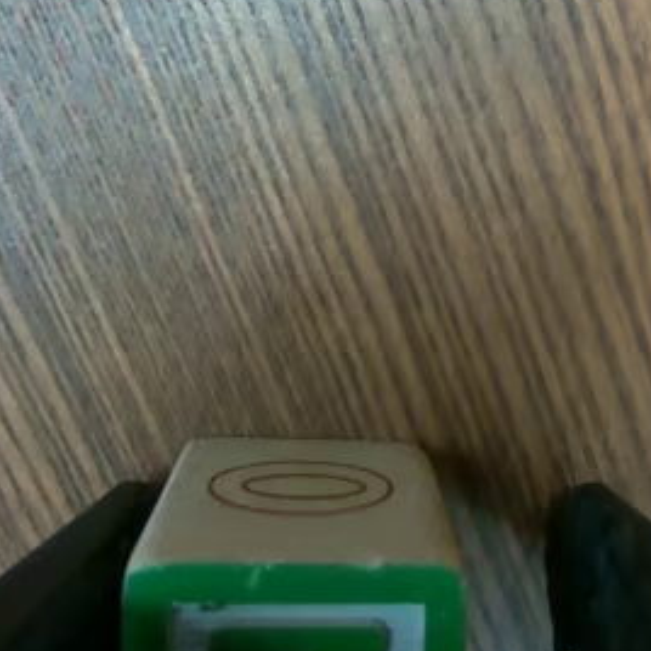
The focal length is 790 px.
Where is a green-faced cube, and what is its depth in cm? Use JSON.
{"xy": [295, 584], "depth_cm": 6.8}
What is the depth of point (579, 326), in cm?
9.9
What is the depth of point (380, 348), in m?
0.10
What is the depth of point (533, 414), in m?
0.10
